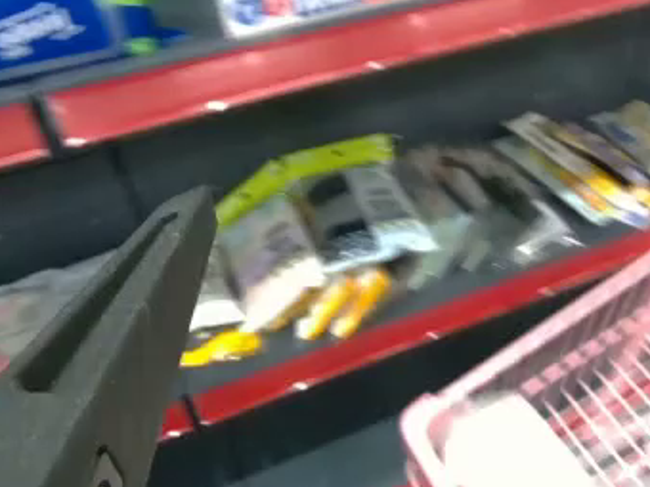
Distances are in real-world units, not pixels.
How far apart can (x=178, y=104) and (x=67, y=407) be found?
0.459 meters

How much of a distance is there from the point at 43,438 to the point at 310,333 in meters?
0.746

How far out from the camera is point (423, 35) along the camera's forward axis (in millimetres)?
539

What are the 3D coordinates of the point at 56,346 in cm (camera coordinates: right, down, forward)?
(-3.5, 1.4, 8.8)

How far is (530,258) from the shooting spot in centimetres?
85.2

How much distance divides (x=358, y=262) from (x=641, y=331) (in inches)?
13.25

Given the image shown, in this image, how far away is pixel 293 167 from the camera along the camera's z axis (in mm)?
897

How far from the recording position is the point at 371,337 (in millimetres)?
817

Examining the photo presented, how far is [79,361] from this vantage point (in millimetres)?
86

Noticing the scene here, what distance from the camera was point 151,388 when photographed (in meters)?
0.099

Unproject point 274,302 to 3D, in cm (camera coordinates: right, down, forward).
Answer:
(-6.4, 7.5, 80.8)

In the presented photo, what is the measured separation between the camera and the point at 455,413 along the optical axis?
48.9 cm

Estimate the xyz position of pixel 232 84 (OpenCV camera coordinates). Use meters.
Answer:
(-0.074, -0.128, 0.516)

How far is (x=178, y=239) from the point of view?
0.361 feet

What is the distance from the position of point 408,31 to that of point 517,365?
304 mm

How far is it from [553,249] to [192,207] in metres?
0.814

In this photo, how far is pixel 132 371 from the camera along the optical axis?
0.304ft

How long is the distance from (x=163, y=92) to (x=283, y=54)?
0.327 ft
